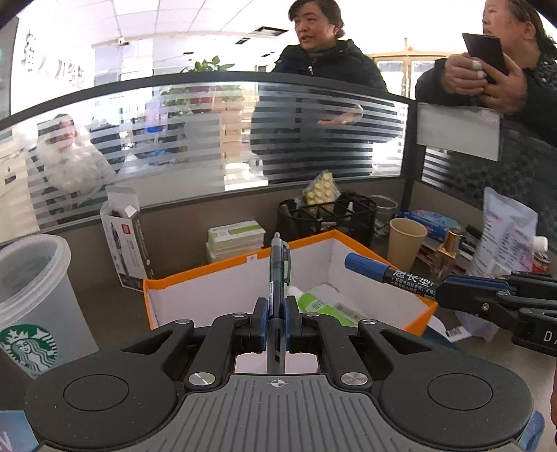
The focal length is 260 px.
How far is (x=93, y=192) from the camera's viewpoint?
0.346 metres

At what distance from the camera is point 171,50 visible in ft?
10.969

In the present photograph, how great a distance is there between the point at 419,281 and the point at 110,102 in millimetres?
455

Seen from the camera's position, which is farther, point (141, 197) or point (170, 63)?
point (170, 63)

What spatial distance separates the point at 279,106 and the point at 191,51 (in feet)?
15.289

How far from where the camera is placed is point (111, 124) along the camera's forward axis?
1.034 feet

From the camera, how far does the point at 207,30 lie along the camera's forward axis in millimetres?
3232

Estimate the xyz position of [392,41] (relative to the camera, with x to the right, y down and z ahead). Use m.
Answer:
(1.973, -3.459, 3.218)

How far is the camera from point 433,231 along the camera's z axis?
1.679 feet

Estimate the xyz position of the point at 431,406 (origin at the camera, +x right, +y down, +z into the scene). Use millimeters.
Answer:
(34, 37, 42)

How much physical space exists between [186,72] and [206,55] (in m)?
4.736

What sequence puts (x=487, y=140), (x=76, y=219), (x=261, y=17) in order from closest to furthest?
(x=76, y=219)
(x=487, y=140)
(x=261, y=17)

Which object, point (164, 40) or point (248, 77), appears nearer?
point (248, 77)

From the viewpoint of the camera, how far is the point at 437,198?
59.0cm

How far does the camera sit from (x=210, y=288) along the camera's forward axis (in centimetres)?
32.1

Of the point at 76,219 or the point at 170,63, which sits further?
the point at 170,63

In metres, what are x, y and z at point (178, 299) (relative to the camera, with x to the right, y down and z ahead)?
(-0.126, 0.074, 0.302)

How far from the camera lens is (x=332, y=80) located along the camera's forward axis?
43.8 cm

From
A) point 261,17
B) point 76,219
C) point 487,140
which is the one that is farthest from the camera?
point 261,17

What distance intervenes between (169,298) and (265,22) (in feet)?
15.076

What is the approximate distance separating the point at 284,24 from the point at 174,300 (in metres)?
4.664

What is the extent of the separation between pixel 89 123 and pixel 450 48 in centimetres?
462.9

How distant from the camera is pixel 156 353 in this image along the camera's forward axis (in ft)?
0.227
